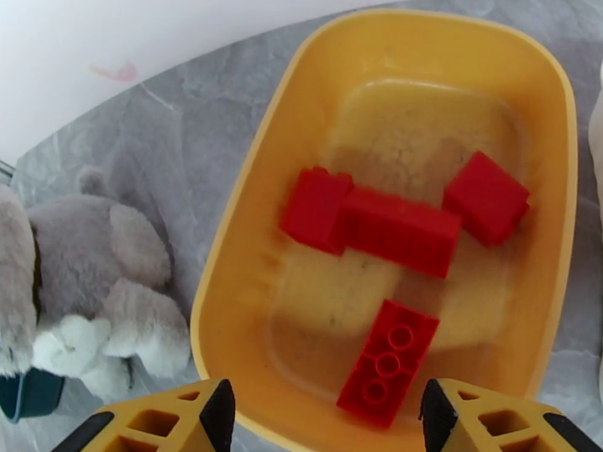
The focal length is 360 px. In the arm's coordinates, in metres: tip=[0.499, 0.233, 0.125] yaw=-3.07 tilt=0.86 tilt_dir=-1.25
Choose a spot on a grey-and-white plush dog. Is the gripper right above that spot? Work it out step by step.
Grey-and-white plush dog: at (72, 291)
Spot straight below the gripper: (378, 372)
Offset right in the image ≈ -0.151 m
Offset up in the image ≈ 0.033 m
Image right, in the arm's axes = (cos(yaw), sin(yaw)) = (cos(-3.07), sin(-3.07)) = (-0.997, -0.072)
Image up, in the arm's axes = (-sin(yaw), cos(yaw)) = (0.072, -0.997)
Move = offset right · image right + offset up · image up = -0.151 · (-0.997, -0.072) + 0.033 · (0.072, -0.997) = (0.153, -0.022) m
Goal = tip + move = (0.499, 0.233) + (0.153, -0.022) = (0.652, 0.211) m
Length of the move = √(0.153² + (-0.022)²) = 0.155 m
Lined up (within 0.02 m)? 0.155 ≥ 0.02, so no
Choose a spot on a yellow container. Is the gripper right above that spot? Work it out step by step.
Yellow container: at (232, 241)
Spot straight below the gripper: (378, 372)
Offset right in the image ≈ -0.066 m
Offset up in the image ≈ 0.067 m
Image right, in the arm's axes = (cos(yaw), sin(yaw)) = (cos(-3.07), sin(-3.07)) = (-0.997, -0.072)
Image up, in the arm's axes = (-sin(yaw), cos(yaw)) = (0.072, -0.997)
Move = offset right · image right + offset up · image up = -0.066 · (-0.997, -0.072) + 0.067 · (0.072, -0.997) = (0.071, -0.062) m
Goal = tip + move = (0.499, 0.233) + (0.071, -0.062) = (0.570, 0.171) m
Length of the move = √(0.071² + (-0.062)²) = 0.094 m
Lined up (within 0.02 m)? 0.094 ≥ 0.02, so no
